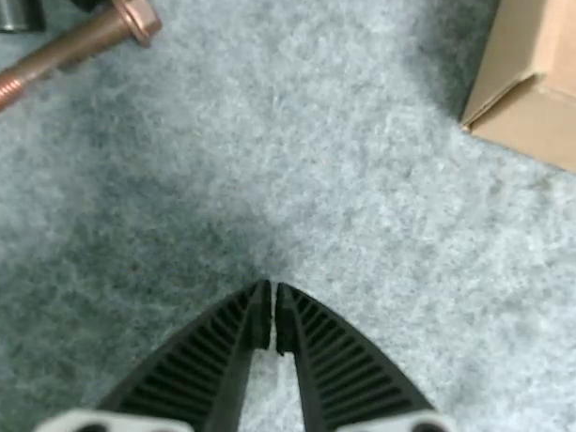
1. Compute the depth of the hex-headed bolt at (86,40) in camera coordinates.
about 135mm
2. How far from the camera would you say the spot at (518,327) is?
about 132mm
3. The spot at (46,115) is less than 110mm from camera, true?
no
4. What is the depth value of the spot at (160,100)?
about 139mm
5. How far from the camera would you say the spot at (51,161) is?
about 136mm
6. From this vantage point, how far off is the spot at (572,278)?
about 134mm
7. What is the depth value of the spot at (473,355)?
about 131mm
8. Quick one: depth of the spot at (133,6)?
about 132mm
